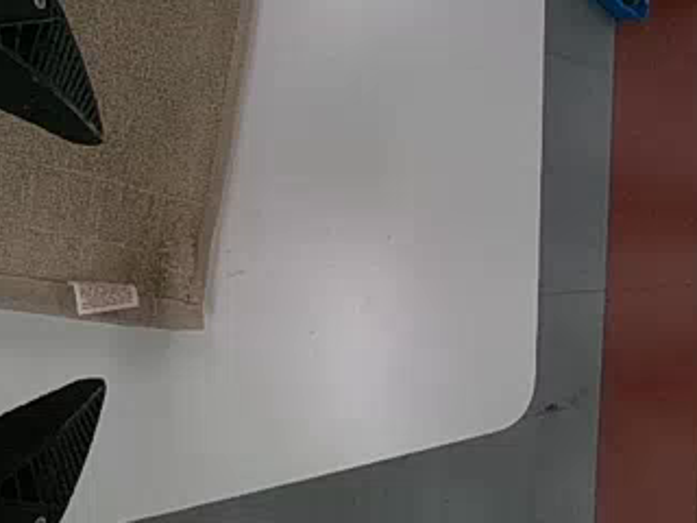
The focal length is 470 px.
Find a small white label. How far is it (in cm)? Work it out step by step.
Position in the image: (107, 297)
Edge pixels: (75, 298), (138, 298)
Size in pixels = 138 - 75 = 63 px
Actual size ~ 2.8 cm
Depth = focal length * actual size / size in pixels = 470 * 2.8 / 63 = 20.9 cm
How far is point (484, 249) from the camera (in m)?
0.372
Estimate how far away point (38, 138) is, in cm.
22.8
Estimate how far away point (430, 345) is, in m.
0.351
